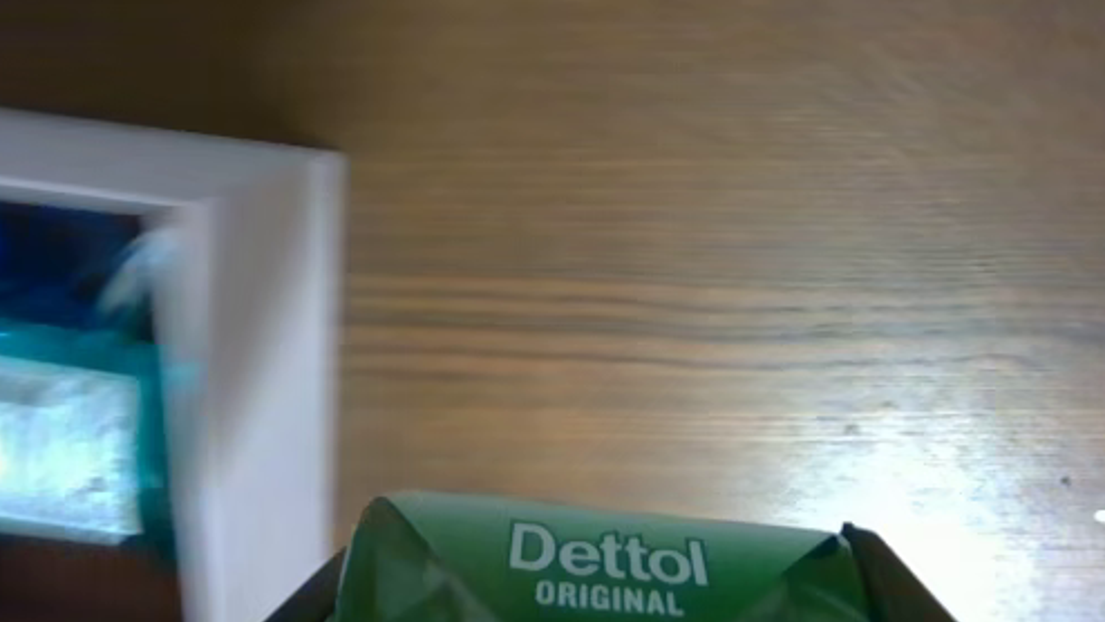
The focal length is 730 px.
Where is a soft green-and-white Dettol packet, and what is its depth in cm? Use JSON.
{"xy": [529, 609], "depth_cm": 7.0}
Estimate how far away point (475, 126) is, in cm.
22.4
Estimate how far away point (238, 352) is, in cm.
17.2
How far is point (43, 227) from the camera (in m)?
0.225
